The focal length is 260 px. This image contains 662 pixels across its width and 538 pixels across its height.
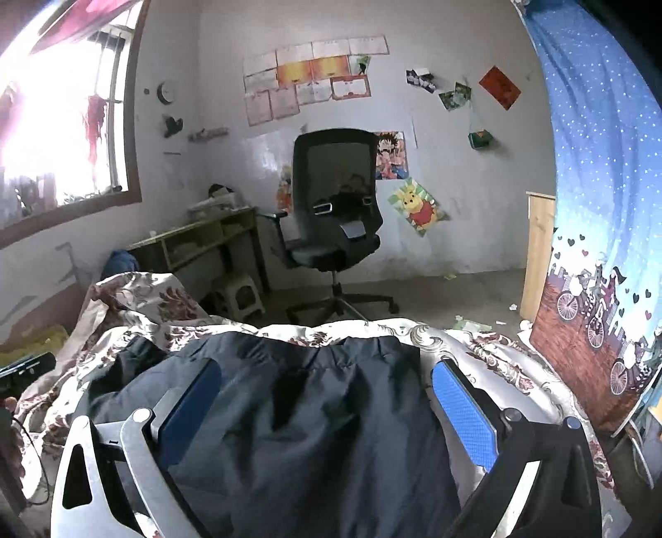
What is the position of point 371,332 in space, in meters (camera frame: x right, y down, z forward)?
(0.091, 0.090, 0.499)

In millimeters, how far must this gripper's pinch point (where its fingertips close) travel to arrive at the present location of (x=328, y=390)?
159

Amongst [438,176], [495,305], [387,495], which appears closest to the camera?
[387,495]

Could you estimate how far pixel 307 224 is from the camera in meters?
1.01

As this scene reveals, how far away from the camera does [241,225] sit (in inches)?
65.19

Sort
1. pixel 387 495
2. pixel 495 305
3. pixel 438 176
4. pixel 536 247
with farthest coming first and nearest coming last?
pixel 438 176 > pixel 495 305 > pixel 536 247 > pixel 387 495

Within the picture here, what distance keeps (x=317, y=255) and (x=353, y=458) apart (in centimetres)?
92.4

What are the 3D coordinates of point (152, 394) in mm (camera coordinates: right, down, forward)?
(-211, 130, 236)

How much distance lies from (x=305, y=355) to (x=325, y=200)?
82.0 centimetres

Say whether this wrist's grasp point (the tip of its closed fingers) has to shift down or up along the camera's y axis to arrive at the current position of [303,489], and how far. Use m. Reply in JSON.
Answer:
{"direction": "down", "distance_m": 0.141}

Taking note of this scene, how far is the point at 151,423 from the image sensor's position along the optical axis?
0.06 m

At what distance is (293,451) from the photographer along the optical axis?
0.654ft

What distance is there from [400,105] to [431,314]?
149.8cm

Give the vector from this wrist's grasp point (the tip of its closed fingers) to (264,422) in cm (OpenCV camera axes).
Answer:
(-6.2, 9.7, 9.2)

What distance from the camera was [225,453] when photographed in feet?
0.61

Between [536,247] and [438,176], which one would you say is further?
[438,176]

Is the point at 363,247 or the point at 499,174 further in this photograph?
the point at 499,174

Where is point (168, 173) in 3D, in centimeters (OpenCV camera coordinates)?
(-104.0, -75.1, 131.6)

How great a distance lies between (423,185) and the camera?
1.67 meters

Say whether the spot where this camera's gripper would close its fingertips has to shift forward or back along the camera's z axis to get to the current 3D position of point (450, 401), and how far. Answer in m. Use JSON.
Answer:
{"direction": "back", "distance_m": 0.040}

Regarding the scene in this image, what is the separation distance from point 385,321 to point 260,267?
5.473 feet

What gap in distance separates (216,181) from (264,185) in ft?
1.42

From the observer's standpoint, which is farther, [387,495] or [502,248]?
[502,248]

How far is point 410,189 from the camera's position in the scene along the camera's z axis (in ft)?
5.58

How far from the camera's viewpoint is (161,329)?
0.61 metres

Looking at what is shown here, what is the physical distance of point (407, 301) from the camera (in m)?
1.61

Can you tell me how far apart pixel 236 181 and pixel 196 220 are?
0.51 m
